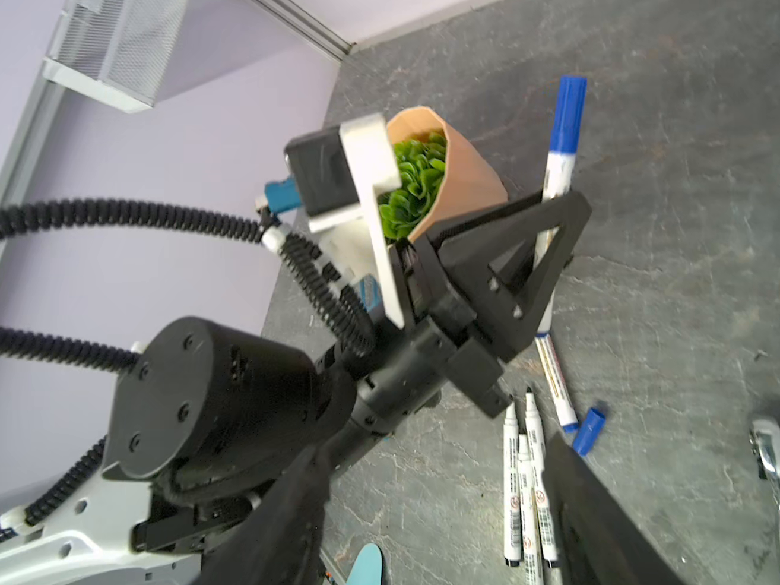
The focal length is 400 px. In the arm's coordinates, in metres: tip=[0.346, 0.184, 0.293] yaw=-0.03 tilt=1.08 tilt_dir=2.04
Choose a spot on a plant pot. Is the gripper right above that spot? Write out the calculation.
Plant pot: pixel (472, 190)
Spot straight below the gripper: (691, 439)
Offset right in the image ≈ -0.116 m
Offset up in the image ≈ 0.199 m
Image right, in the arm's axes = (cos(yaw), sin(yaw)) = (cos(-0.03), sin(-0.03)) = (1.000, -0.030)
Image up, in the arm's axes = (-sin(yaw), cos(yaw)) = (0.030, 1.000)
Move = offset right × image right + offset up × image up = -0.116 × (1.000, -0.030) + 0.199 × (0.030, 1.000) = (-0.110, 0.202) m
Target = tip + move = (0.346, 0.184) + (-0.110, 0.202) = (0.236, 0.386) m
Length of the move = √((-0.110)² + 0.202²) = 0.230 m
Lined up (within 0.02 m)? 0.230 ≥ 0.02, so no
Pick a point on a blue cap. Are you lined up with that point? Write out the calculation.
Blue cap: pixel (570, 94)
Spot straight below the gripper: (691, 439)
Offset right in the image ≈ 0.023 m (measured in the arm's xy plane; from this camera angle, the point appears left of the landing spot)
Offset up in the image ≈ 0.144 m
Image right, in the arm's axes = (cos(yaw), sin(yaw)) = (cos(-0.03), sin(-0.03)) = (1.000, -0.030)
Image up, in the arm's axes = (-sin(yaw), cos(yaw)) = (0.030, 1.000)
Move = offset right × image right + offset up × image up = 0.023 × (1.000, -0.030) + 0.144 × (0.030, 1.000) = (0.027, 0.143) m
Target = tip + move = (0.346, 0.184) + (0.027, 0.143) = (0.373, 0.327) m
Length of the move = √(0.027² + 0.143²) = 0.146 m
Lined up (within 0.02 m)? 0.146 ≥ 0.02, so no
